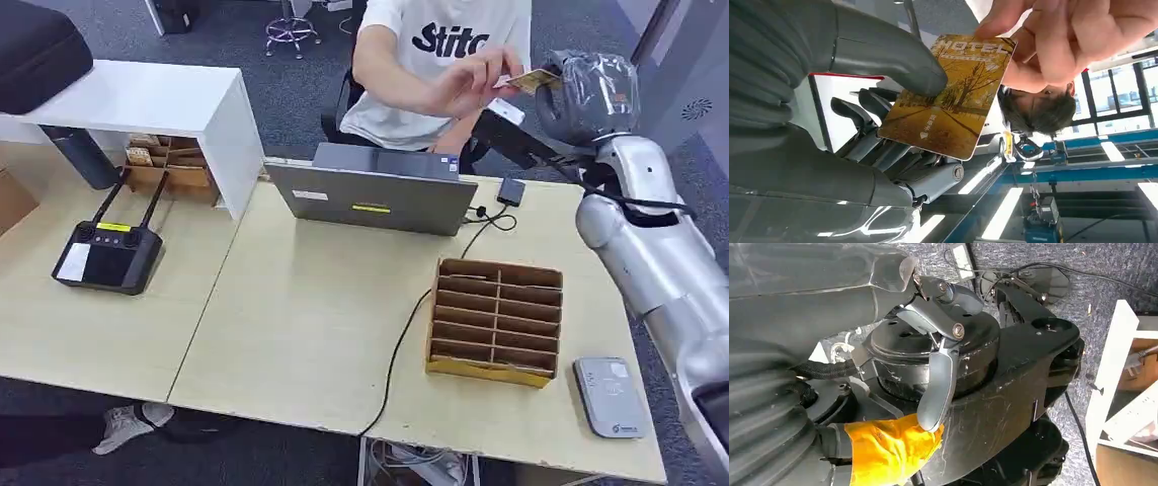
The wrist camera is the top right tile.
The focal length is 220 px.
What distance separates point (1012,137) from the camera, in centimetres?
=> Its depth is about 193.5 centimetres.
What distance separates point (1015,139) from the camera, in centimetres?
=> Its depth is about 196.3 centimetres.
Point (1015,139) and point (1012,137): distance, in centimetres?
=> 5.5 centimetres or so.
